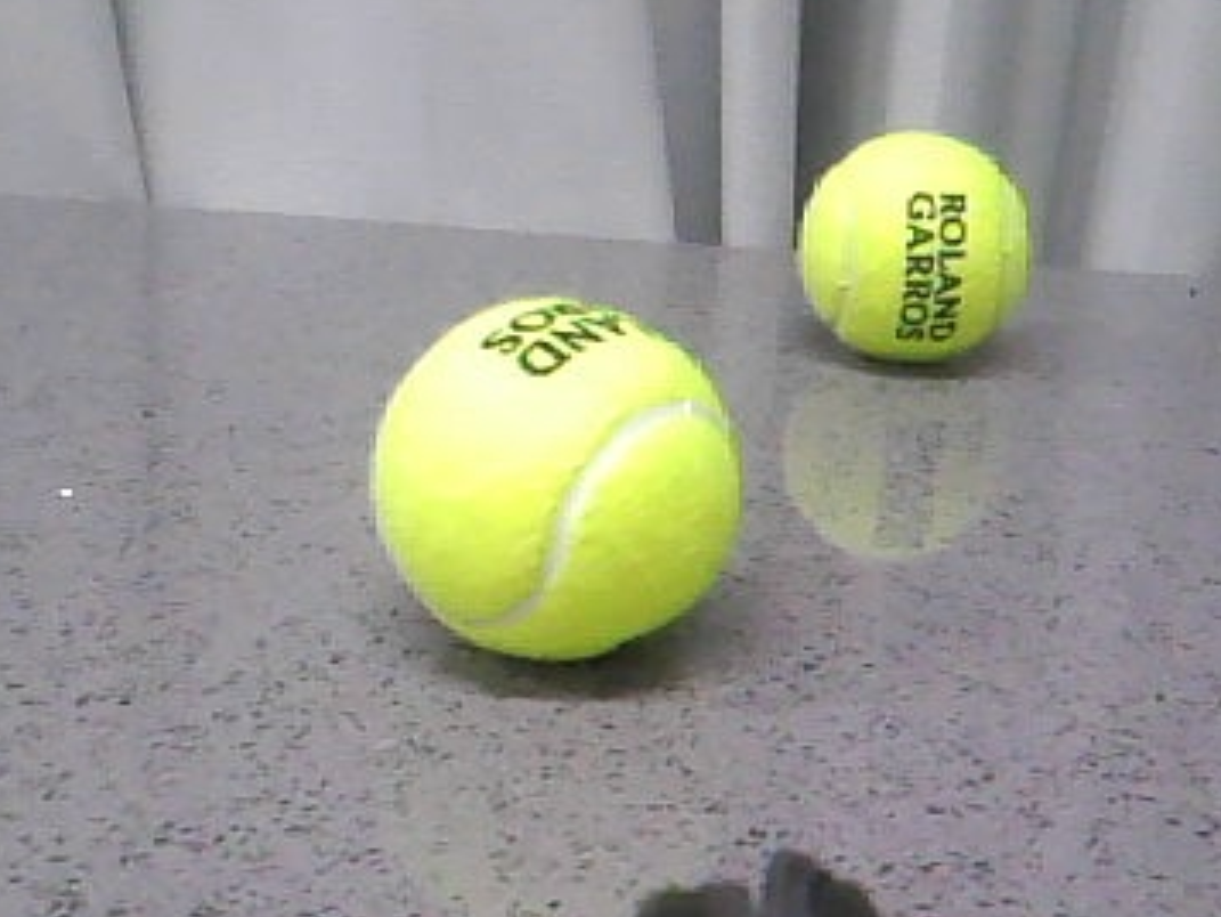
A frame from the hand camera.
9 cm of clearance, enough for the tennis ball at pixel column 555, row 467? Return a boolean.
True
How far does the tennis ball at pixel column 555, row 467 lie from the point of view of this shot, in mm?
285 mm.
